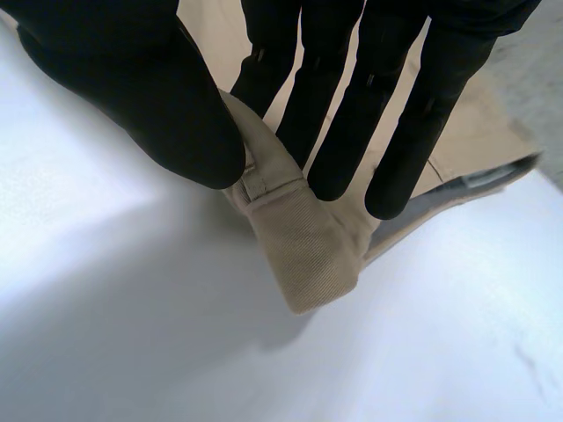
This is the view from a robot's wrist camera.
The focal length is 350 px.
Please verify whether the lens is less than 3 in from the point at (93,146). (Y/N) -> N
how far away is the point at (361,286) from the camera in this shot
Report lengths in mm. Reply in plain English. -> From where the picture was taken, the point at (361,286) is about 198 mm away.
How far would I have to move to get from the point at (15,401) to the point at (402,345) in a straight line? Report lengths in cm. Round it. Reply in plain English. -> As the crow flies, the point at (15,401) to the point at (402,345) is 17 cm.
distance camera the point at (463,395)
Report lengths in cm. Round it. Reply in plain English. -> From the lens, the point at (463,395) is about 19 cm away.
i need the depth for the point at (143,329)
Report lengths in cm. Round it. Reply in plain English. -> The z-distance from the camera to the point at (143,329) is 13 cm.
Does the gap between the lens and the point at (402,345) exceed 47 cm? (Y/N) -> N
